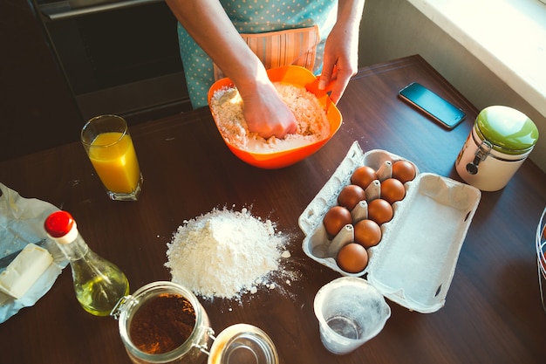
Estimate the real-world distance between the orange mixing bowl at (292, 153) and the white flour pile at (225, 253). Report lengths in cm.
About 18.4 cm, straight-line.

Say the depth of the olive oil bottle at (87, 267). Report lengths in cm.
Around 69.3 cm.

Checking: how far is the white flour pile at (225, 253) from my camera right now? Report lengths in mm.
Roughly 763 mm from the viewpoint.

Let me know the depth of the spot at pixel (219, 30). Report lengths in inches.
The depth is 32.2 in.

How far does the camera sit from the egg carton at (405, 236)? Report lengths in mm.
825 mm, roughly.

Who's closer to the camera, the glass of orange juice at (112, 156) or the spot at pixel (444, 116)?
It looks like the glass of orange juice at (112, 156) is nearer.

